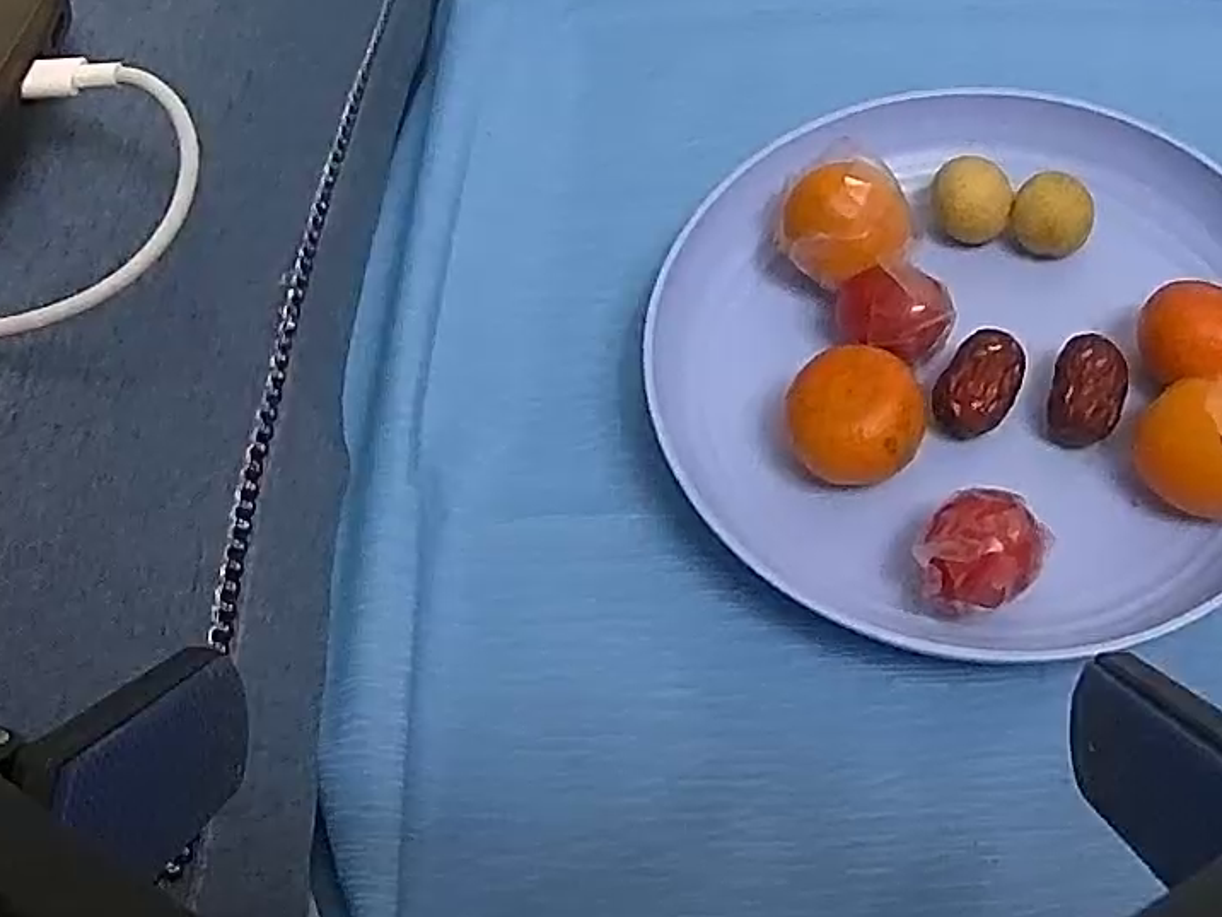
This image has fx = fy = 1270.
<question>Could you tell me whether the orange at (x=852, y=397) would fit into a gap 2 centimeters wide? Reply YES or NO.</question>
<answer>NO</answer>
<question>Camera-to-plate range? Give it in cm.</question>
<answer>37.7 centimeters</answer>
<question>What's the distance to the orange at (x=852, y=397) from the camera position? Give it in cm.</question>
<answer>33.2 centimeters</answer>
